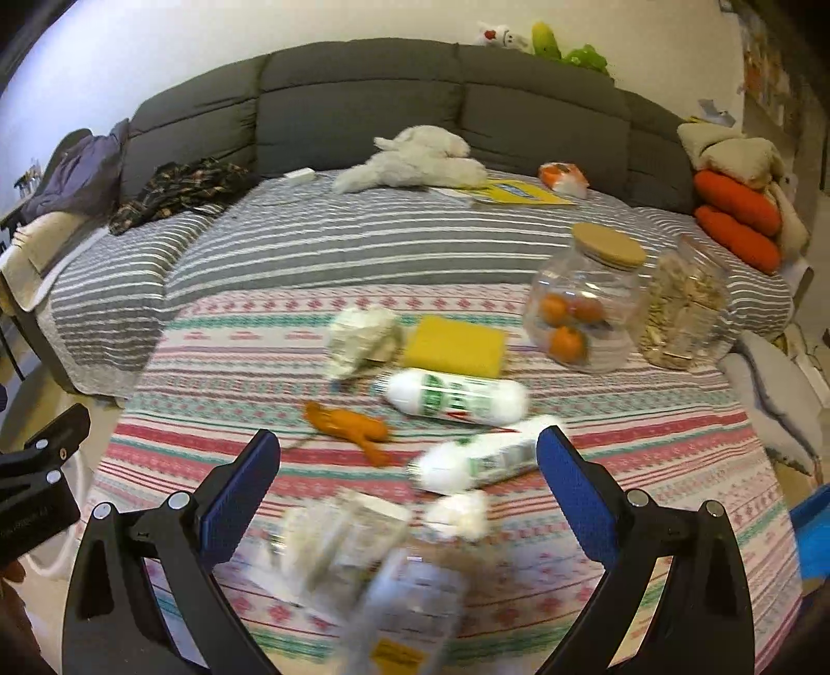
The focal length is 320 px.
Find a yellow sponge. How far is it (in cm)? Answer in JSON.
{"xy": [457, 346], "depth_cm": 28.0}
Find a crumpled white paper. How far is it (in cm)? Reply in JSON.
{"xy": [363, 338], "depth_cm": 27.6}
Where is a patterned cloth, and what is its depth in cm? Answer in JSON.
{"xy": [249, 364], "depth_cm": 29.8}
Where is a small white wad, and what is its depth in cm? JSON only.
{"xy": [459, 514], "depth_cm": 18.2}
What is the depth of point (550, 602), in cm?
14.2
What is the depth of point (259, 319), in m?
0.34
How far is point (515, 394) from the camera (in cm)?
23.0
